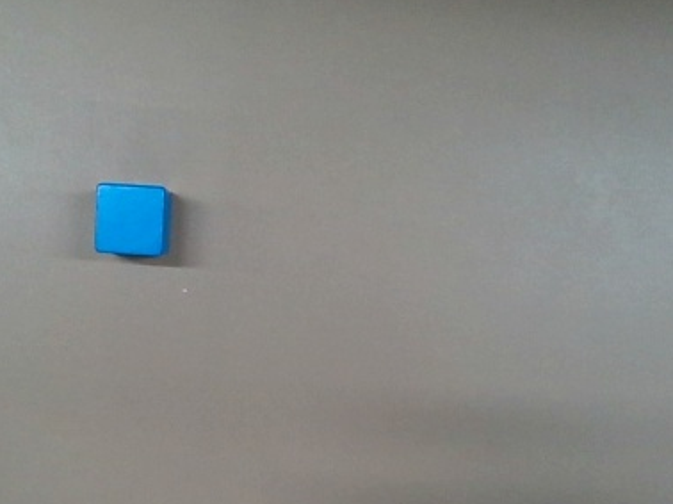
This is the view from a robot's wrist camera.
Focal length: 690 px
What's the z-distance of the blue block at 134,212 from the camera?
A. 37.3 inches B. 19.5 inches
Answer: B. 19.5 inches
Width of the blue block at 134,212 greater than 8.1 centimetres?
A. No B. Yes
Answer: A. No
